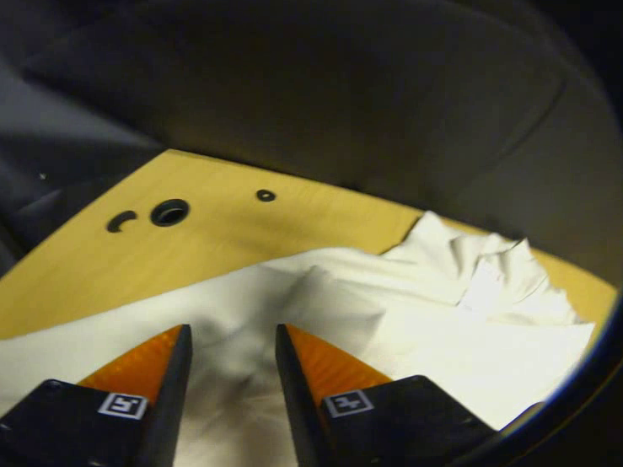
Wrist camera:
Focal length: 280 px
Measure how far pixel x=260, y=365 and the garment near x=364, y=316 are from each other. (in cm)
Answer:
Around 8.5 cm.
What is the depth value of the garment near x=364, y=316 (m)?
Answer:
Around 0.197 m.
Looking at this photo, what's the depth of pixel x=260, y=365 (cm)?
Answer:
Around 17.3 cm.
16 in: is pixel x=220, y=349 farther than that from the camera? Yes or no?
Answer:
No.
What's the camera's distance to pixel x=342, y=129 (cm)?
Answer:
Around 24.4 cm.
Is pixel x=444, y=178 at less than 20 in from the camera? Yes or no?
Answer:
Yes.
